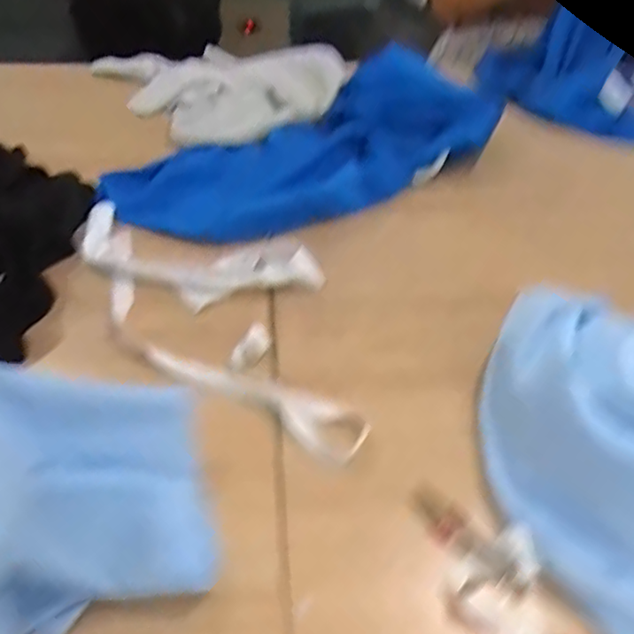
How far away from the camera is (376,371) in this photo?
0.624m

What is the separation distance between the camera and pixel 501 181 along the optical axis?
876 millimetres

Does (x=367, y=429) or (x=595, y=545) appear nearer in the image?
(x=595, y=545)

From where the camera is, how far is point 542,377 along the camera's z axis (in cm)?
51.6

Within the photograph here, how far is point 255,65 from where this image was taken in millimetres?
1057

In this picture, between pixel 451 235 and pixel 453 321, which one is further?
pixel 451 235

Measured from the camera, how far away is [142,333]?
661 millimetres

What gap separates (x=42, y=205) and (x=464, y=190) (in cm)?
55.4

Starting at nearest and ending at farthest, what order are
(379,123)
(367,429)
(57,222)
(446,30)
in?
(367,429) → (57,222) → (379,123) → (446,30)

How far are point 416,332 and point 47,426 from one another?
16.07 inches

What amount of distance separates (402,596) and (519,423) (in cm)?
16.8

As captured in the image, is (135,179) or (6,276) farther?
(135,179)

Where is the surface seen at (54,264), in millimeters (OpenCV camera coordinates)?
(-314, -63, 729)

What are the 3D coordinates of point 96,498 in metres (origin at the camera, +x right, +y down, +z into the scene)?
(-0.142, 0.117, 0.393)

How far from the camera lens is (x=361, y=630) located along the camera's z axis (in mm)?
437

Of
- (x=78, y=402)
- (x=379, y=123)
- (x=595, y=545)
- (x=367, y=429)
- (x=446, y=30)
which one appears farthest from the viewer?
(x=446, y=30)

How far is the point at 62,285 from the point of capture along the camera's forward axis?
705mm

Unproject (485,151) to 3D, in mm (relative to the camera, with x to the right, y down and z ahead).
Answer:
(254, -248, 918)

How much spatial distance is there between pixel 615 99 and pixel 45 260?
3.184ft

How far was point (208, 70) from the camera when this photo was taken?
1026 millimetres

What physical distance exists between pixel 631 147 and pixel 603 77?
15.3 centimetres

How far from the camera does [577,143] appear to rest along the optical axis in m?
0.951

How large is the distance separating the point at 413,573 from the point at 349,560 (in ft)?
0.162
